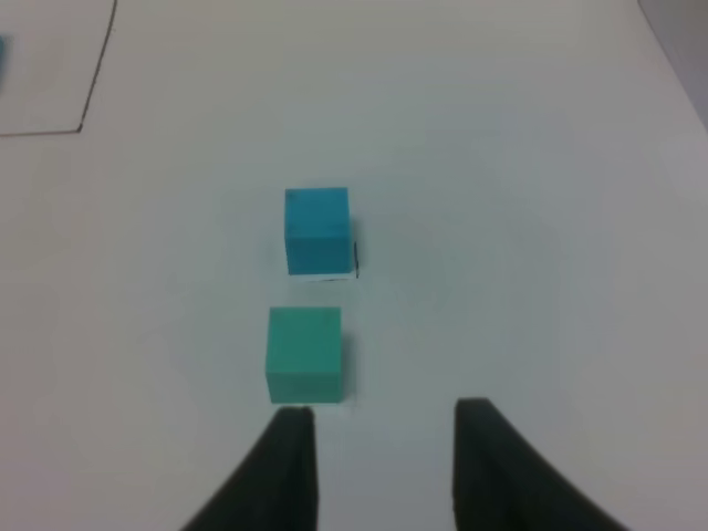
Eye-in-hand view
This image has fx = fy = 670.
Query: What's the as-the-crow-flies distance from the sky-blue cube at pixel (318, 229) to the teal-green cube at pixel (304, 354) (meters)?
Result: 0.085
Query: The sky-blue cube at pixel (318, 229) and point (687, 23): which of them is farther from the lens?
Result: point (687, 23)
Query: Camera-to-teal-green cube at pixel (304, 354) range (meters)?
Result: 0.361
